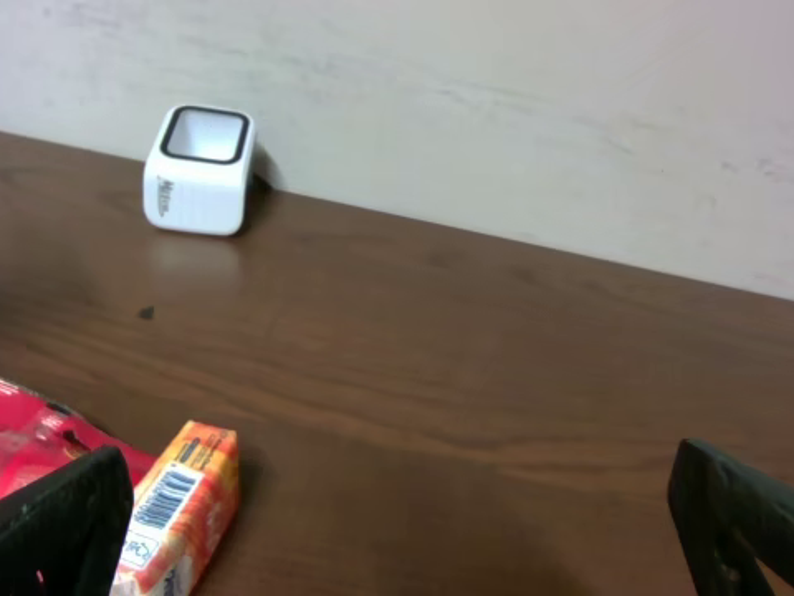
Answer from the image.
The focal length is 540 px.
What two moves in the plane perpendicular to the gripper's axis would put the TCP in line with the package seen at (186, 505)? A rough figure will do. left: 8 cm; down: 9 cm
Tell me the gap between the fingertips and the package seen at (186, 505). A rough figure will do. about 15 cm
